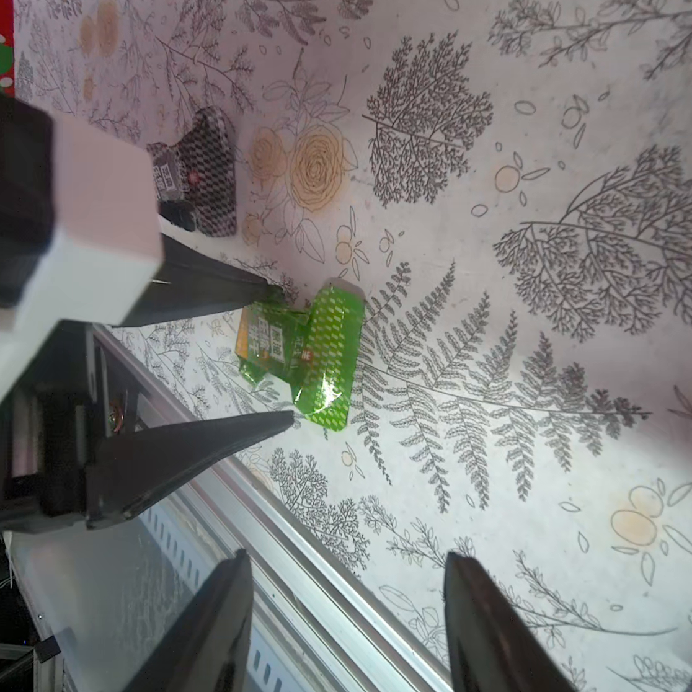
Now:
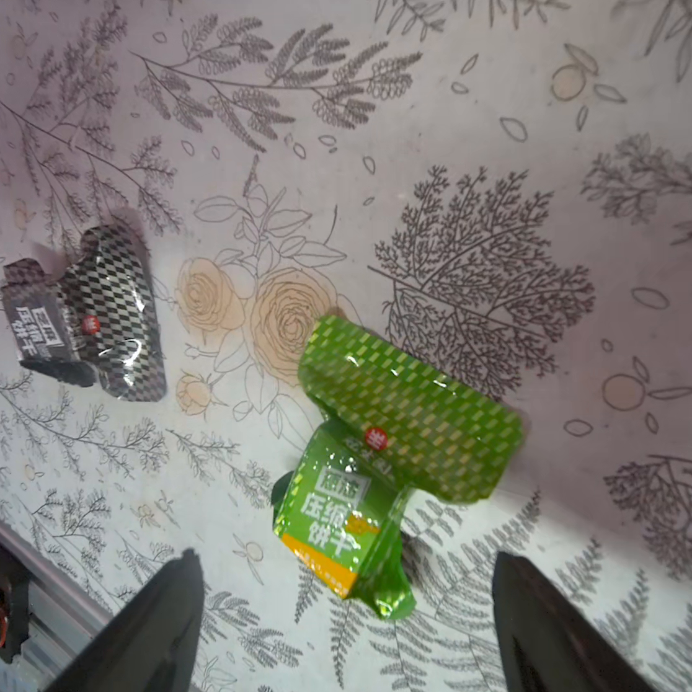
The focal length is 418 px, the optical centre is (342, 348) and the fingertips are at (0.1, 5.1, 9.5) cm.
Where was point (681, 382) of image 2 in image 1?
[541, 165]
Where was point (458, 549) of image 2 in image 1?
[403, 316]
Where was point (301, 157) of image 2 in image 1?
[328, 45]
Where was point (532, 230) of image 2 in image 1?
[459, 72]
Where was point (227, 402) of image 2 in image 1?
[271, 231]
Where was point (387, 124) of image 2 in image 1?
[379, 12]
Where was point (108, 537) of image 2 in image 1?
[191, 349]
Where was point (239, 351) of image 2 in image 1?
[281, 192]
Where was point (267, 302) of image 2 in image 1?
[301, 152]
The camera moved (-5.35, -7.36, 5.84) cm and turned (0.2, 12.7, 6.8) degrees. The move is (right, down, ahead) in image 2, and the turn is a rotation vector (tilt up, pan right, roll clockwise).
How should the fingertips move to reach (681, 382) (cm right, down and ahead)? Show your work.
Same point in image 1: (541, 165)
Lens distortion: small
Without the rotation = (541, 165) rotated by (-0.2, -12.7, -6.8) degrees = (416, 164)
Parallax in x = 416 - 681 = -265 px
Pixels from centre = 416 - 342 = 74 px
Depth = (focal length · move right - pixels from centre · move ahead) / parallax = (418 · (-5.35) - 74 · 5.84) / (-265) = (-2236.3 - 432.16) / (-265) = -2668.46 / (-265) = 10.1 cm
Right of the camera = (x - centre x) · depth / focal length = (681 - 342) · 10.1 / 418 = 8.2 cm
Down from the camera = (y - centre y) · depth / focal length = (382 - 348) · 10.1 / 418 = 0.8 cm
Offset = (right, down, depth) - fingertips = (8.2, 0.8, 10.1) - (0.1, 5.1, 9.5) = (8.1, -4.3, 0.6) cm
Would closing now pinch that exact spot? no
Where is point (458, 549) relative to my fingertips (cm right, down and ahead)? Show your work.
Same point in image 1: (403, 316)
Lens distortion: small
Without the rotation = (403, 316) rotated by (-0.2, -12.7, -6.8) degrees = (306, 316)
Parallax in y = 316 - 549 = -233 px
Pixels from centre = 316 - 348 = -32 px
Depth = (focal length · move down - pixels from centre · move ahead) / parallax = (418 · (-7.36) - (-32) · 5.84) / (-233) = (-3076.48 - (-186.88)) / (-233) = -2889.6 / (-233) = 12.4 cm
Right of the camera ≈ 3.4 cm
Down from the camera ≈ 5.6 cm
Offset = (right, down, depth) - fingertips = (3.4, 5.6, 12.4) - (0.1, 5.1, 9.5) = (3.3, 0.5, 2.9) cm
Would closing now pinch that exact spot? no
